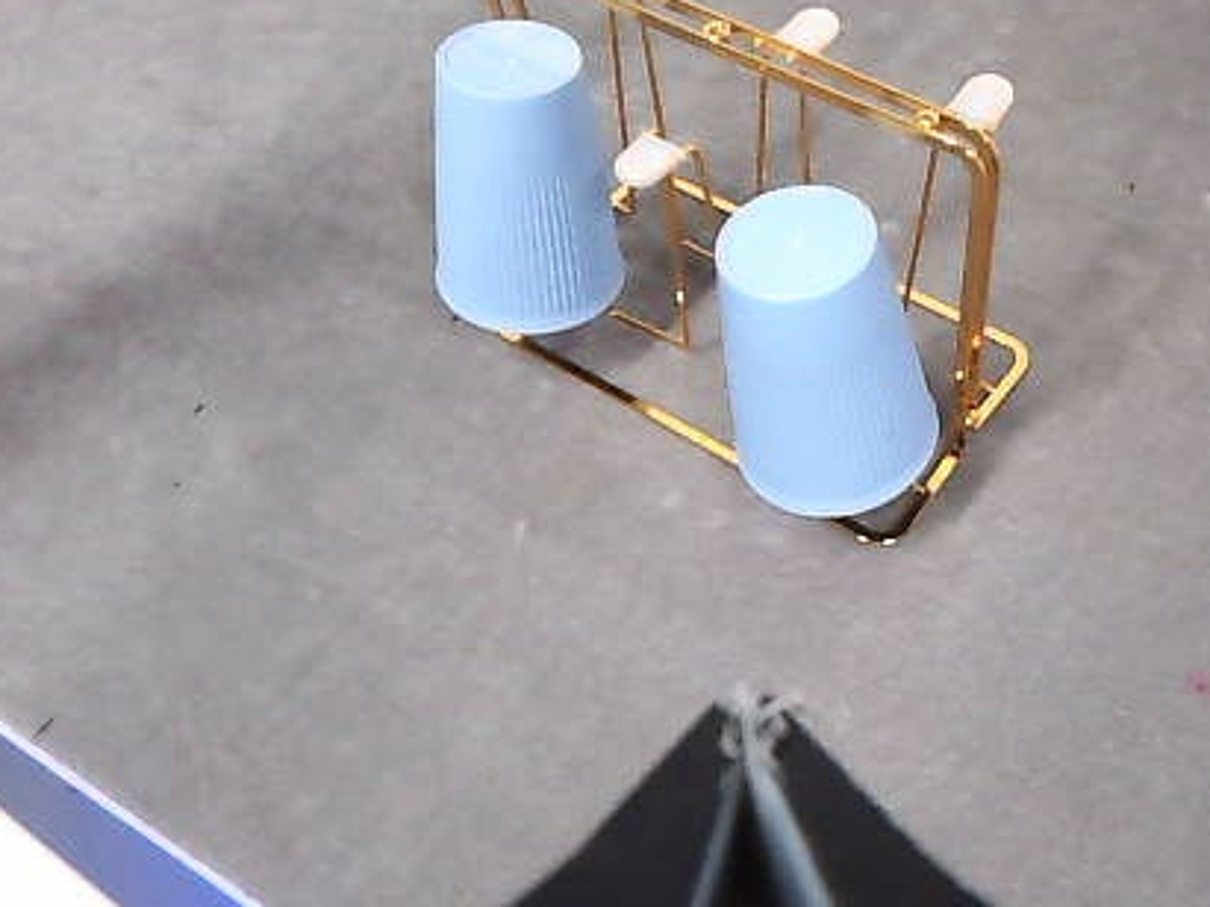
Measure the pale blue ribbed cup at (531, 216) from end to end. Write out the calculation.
True span ≈ 11.8 cm
Endpoints: (531, 22), (531, 334)
Span in pixels = 334 − 22 = 312 px
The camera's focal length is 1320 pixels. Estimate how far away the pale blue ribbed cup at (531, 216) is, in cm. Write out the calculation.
Distance from the camera = focal length × true span ÷ span in pixels = 1320 × 11.8 ÷ 312 = 49.9 cm
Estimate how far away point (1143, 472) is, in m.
0.558
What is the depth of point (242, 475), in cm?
57.6
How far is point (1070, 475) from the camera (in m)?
0.559
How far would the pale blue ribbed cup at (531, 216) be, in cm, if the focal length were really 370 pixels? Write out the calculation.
Distance from the camera = focal length × true span ÷ span in pixels = 370 × 11.8 ÷ 312 = 14.0 cm
